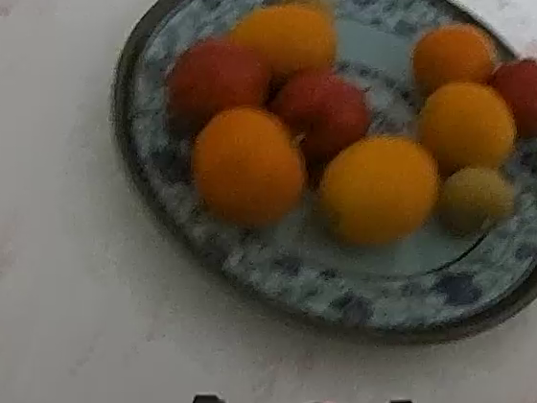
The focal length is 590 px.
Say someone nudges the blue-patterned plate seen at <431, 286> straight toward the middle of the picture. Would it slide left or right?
left
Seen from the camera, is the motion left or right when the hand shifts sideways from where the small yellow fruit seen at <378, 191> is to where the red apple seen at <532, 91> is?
right
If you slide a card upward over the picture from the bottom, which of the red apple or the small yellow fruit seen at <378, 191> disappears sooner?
the small yellow fruit
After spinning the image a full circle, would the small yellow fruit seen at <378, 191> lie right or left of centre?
right
